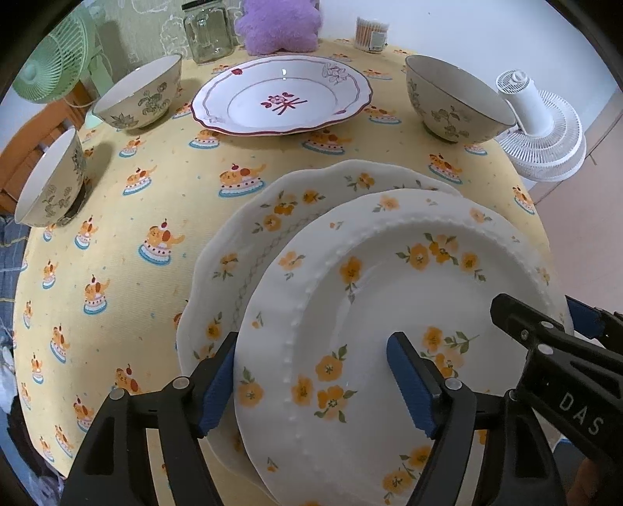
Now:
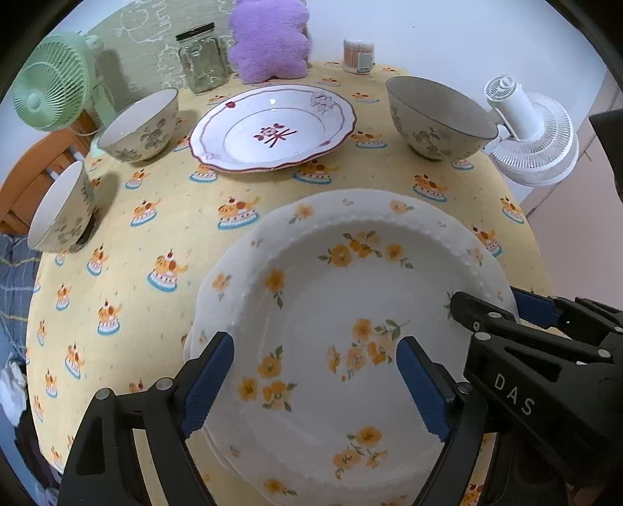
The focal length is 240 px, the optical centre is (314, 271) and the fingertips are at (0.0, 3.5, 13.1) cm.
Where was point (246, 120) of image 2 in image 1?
[253, 87]
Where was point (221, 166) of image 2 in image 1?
[225, 129]
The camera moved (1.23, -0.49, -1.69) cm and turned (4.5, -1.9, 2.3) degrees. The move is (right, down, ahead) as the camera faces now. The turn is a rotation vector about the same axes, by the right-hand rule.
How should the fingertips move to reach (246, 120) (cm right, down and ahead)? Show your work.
Same point in image 1: (253, 87)
Lens distortion: too large to triangulate
Depth by eye ≈ 24.6 cm
Right of the camera ≈ -8.4 cm
Down from the camera ≈ -18.8 cm
Offset = (right, down, depth) - fingertips = (-8.4, -18.8, 24.6) - (0.0, 3.5, 13.1) = (-8.4, -22.3, 11.5) cm
Is that point where the fingertips would close? no
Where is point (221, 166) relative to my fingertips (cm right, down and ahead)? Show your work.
Same point in image 1: (225, 129)
Lens distortion: too large to triangulate
Depth by eye ≈ 18.0 cm
Right of the camera ≈ -8.0 cm
Down from the camera ≈ -9.0 cm
Offset = (right, down, depth) - fingertips = (-8.0, -9.0, 18.0) - (0.0, 3.5, 13.1) = (-8.0, -12.5, 4.9) cm
Is that point where the fingertips would close? no
